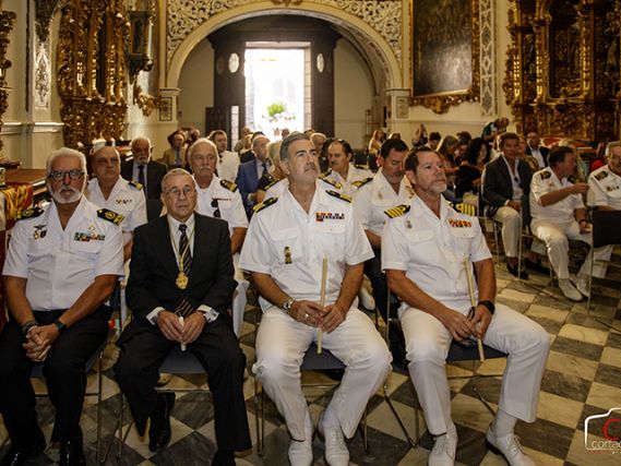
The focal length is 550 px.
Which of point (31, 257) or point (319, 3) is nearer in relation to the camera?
point (31, 257)

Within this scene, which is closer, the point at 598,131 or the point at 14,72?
the point at 14,72

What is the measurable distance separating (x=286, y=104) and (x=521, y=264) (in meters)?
18.0

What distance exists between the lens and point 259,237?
2.82 m

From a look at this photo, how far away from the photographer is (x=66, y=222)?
9.03ft

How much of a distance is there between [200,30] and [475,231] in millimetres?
12073

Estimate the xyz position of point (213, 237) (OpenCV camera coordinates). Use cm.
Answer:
(-50, 2, 279)

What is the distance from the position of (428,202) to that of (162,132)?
1188 cm

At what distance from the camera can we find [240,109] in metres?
17.0

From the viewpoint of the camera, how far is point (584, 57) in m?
7.89

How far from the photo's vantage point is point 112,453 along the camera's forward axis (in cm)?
260

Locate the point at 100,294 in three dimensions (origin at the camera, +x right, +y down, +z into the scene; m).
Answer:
(-1.02, 0.30, 2.64)

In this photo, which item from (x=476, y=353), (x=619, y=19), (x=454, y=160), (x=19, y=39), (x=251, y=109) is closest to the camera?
(x=476, y=353)

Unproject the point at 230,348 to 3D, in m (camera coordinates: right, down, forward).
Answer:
(-0.36, 0.52, 2.47)

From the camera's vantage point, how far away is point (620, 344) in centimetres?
395

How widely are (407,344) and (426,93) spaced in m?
12.0

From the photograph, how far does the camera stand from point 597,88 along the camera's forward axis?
7.83m

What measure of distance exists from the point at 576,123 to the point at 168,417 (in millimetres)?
7764

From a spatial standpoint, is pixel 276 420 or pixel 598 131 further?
pixel 598 131

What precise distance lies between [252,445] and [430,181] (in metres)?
1.60

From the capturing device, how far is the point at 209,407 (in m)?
3.09

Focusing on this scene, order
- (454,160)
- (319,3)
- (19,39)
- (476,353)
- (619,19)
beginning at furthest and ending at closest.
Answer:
(319,3)
(454,160)
(619,19)
(19,39)
(476,353)

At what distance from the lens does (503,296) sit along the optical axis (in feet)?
16.6
